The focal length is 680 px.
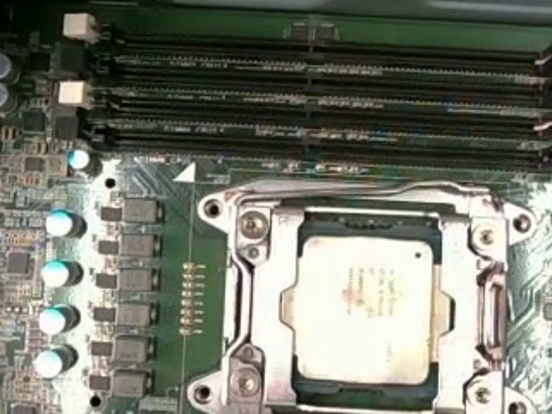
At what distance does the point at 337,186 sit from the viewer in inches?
8.21

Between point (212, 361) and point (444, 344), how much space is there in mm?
69

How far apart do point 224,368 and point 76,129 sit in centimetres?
8.1

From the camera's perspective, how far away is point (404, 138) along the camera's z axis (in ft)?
0.690

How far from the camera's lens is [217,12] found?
0.214 metres

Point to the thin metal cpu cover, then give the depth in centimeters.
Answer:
(262, 304), 20.0 centimeters

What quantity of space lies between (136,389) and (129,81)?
0.301 ft

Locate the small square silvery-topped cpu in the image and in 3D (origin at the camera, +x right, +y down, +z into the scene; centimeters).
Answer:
(365, 311), at (2.6, 3.0, 19.8)

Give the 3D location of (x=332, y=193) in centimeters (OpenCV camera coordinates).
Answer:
(1.7, -0.4, 20.4)

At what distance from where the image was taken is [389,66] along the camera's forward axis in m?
0.211

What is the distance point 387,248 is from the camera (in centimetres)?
20.0

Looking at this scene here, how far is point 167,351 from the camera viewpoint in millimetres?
204

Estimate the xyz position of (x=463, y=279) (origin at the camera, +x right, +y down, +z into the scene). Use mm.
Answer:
(55, 21, 200)

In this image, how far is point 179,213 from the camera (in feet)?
0.682

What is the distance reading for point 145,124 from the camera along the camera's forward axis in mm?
209

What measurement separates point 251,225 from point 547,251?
9.0cm
